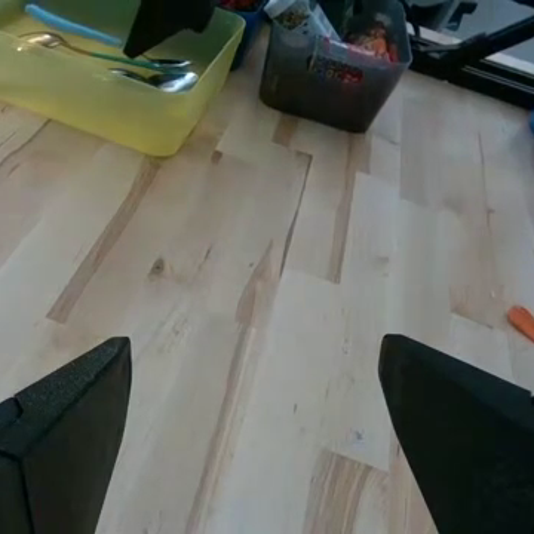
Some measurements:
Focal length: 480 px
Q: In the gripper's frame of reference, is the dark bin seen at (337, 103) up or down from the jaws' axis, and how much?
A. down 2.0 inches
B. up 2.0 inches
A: B
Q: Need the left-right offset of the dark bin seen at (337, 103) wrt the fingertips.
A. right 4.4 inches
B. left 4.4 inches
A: A
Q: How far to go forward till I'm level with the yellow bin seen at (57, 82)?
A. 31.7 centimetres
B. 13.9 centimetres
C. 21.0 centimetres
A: A
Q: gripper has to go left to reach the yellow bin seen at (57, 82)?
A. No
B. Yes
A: B
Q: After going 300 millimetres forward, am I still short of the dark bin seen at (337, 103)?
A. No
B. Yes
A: B
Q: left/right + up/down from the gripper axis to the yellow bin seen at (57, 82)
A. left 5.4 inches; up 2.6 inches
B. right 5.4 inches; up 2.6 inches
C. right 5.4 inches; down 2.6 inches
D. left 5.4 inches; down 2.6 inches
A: A
